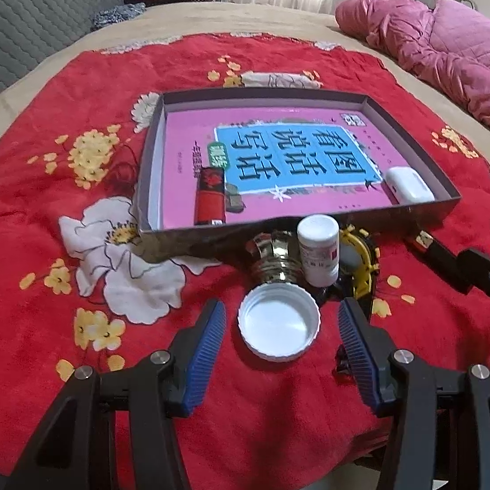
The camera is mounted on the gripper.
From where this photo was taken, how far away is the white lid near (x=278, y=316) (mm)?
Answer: 171 millimetres
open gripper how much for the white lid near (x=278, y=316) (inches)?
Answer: 2.0 inches
